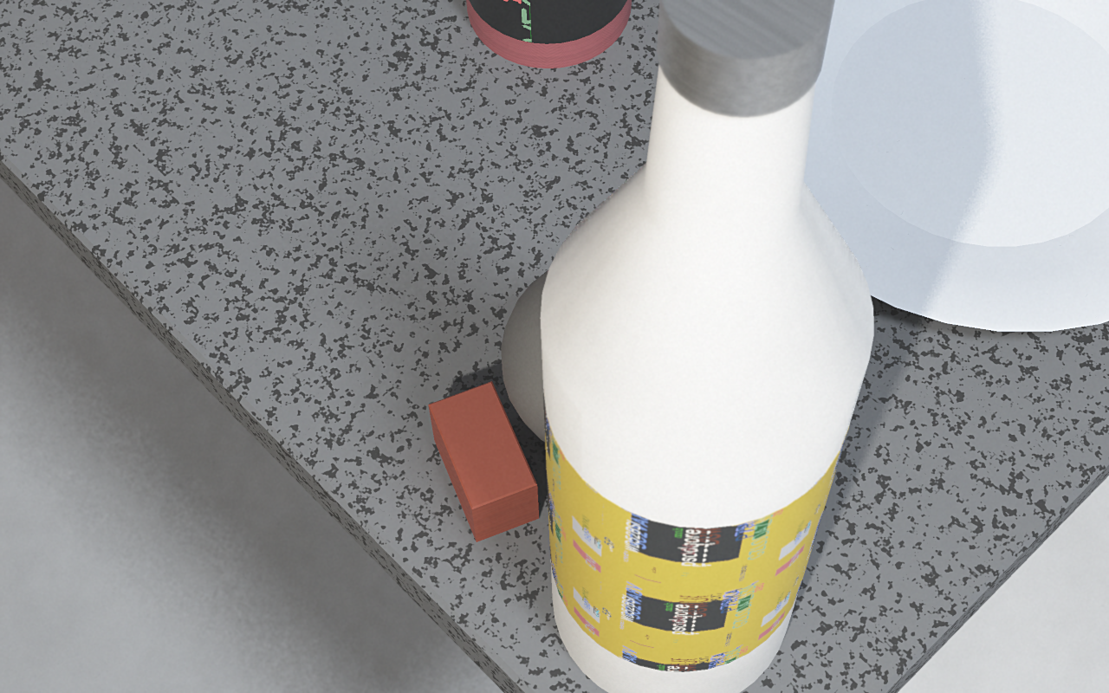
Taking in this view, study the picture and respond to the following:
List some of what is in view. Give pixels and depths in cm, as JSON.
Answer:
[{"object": "bottle", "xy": [701, 365], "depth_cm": 37.5}]

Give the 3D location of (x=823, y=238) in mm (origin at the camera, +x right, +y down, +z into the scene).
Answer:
(56, -23, 376)

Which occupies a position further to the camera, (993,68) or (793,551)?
(993,68)

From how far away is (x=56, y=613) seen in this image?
128.8cm

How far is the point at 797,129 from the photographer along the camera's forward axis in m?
0.329

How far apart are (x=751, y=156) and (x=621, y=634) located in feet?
0.696

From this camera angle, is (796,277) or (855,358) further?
(855,358)

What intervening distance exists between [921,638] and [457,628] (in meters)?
0.147

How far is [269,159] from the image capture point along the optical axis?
65.5 cm

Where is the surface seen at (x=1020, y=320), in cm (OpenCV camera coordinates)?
(15.5, -0.9, 59.8)

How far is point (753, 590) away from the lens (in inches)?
18.57

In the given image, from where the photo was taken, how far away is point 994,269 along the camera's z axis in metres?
0.618

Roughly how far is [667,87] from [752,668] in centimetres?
26.5

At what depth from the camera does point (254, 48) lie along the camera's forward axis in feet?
2.226

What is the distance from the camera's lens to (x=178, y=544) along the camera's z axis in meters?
1.312

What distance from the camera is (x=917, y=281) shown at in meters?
0.610

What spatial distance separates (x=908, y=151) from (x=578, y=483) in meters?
0.265
